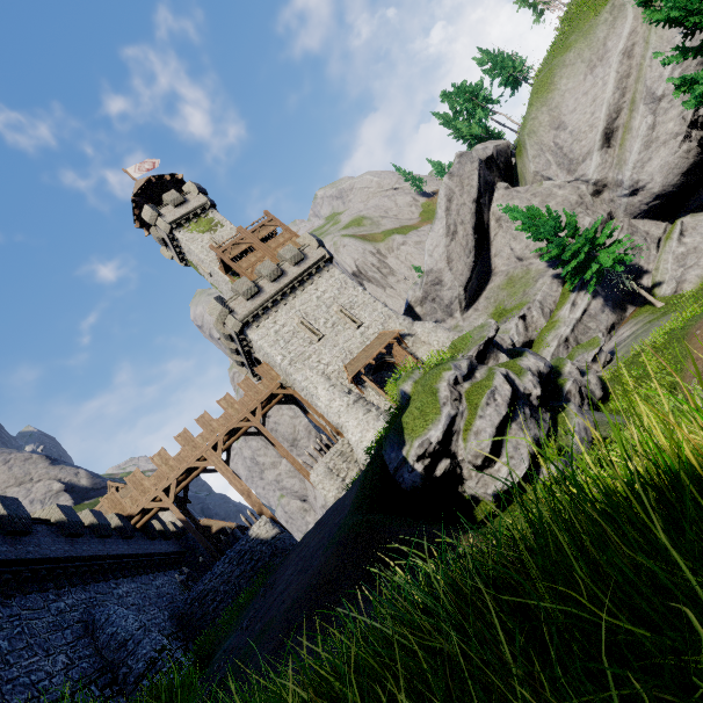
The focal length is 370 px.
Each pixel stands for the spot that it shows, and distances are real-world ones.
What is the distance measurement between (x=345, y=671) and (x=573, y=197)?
39.6 metres

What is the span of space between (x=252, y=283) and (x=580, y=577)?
30954 millimetres

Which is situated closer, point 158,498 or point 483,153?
point 158,498

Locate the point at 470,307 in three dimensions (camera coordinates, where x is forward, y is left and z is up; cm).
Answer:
(3698, -1190, 435)

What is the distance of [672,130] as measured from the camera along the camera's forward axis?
27.8m

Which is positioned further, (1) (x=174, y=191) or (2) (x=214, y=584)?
(1) (x=174, y=191)

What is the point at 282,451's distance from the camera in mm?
28301

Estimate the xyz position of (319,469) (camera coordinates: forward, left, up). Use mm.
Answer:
(27325, 2336, -8691)

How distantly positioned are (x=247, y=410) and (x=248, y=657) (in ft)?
70.4

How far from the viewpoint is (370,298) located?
31616 mm

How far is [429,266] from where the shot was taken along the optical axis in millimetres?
37347

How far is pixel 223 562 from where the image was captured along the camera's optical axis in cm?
2419

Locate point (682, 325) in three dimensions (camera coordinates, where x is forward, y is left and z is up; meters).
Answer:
(18.78, -16.95, 1.34)

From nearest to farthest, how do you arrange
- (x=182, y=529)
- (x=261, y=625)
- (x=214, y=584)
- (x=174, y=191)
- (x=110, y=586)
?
1. (x=261, y=625)
2. (x=110, y=586)
3. (x=214, y=584)
4. (x=182, y=529)
5. (x=174, y=191)

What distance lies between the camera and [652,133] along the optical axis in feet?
92.7

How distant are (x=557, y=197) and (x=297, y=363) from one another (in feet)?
90.1

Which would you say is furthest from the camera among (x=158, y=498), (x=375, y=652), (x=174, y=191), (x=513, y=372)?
(x=174, y=191)

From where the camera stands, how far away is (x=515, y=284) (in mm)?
34462

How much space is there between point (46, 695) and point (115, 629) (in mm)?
4203

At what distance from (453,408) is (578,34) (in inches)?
1596

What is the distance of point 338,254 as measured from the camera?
6427cm

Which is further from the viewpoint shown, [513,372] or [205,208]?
[205,208]

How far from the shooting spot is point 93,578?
18704 mm
